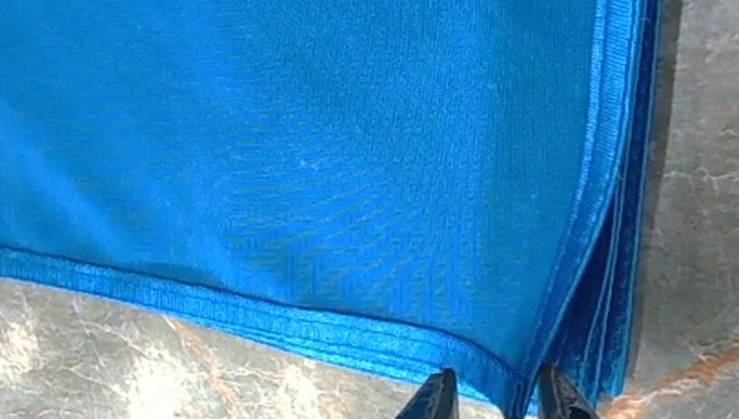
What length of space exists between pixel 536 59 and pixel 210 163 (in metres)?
0.087

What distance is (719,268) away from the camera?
0.141 m

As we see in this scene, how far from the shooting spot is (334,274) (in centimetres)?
18.8

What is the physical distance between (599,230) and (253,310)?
0.096 meters

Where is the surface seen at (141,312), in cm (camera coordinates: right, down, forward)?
(-6.4, 3.0, 23.7)

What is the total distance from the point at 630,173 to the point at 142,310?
0.493 feet

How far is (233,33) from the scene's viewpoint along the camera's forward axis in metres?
0.180

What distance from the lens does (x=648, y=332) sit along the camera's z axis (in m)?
0.153

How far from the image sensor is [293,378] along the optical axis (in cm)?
21.3

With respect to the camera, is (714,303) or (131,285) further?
(131,285)

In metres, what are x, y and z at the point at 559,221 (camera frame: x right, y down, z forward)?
(0.037, 0.002, 0.151)

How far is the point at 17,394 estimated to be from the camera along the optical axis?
290 millimetres

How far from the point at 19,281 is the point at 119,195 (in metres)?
0.067

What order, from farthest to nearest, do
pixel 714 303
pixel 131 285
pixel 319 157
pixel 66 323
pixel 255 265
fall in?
1. pixel 66 323
2. pixel 131 285
3. pixel 255 265
4. pixel 319 157
5. pixel 714 303

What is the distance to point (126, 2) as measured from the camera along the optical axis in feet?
0.633

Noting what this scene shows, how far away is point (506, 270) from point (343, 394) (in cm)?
6.7

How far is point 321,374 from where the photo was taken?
0.681 feet

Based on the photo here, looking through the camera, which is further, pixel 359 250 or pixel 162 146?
pixel 162 146

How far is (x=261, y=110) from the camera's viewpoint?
18.3 cm

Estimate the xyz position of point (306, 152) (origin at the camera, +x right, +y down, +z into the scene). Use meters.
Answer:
(-0.013, -0.012, 0.180)

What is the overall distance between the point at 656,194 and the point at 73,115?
0.482 feet

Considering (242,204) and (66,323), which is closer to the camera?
(242,204)

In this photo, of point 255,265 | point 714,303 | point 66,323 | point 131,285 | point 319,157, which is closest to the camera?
point 714,303
